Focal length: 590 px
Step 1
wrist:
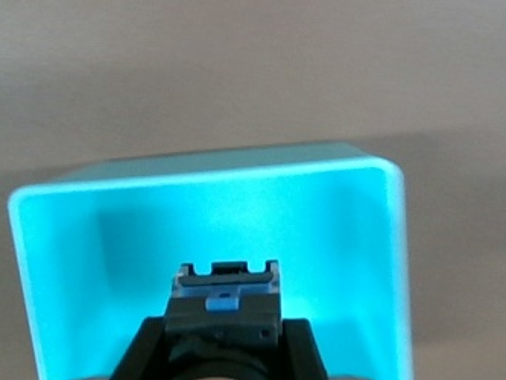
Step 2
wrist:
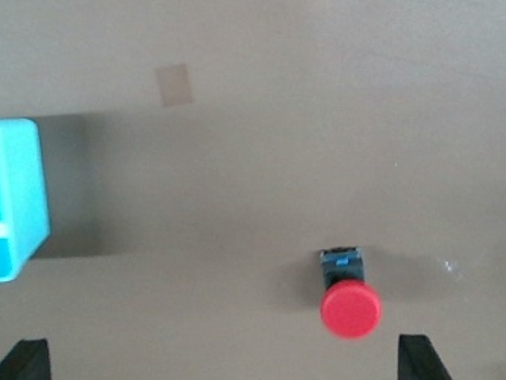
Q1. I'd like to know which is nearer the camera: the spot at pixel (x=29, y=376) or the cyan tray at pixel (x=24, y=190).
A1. The spot at pixel (x=29, y=376)

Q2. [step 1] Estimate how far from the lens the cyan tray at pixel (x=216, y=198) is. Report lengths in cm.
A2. Approx. 29.0 cm

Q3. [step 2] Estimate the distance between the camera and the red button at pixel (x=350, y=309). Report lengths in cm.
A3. Approx. 38.5 cm

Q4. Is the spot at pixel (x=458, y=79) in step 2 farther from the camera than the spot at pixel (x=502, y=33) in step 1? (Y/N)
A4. Y

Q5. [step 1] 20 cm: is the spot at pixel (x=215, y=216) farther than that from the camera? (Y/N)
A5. Y

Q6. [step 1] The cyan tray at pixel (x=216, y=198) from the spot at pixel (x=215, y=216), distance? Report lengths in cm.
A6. Approx. 0.9 cm

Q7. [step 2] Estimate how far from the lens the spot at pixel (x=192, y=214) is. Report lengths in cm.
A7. Approx. 45.5 cm

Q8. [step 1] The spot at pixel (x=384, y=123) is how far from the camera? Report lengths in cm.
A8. Approx. 28.0 cm

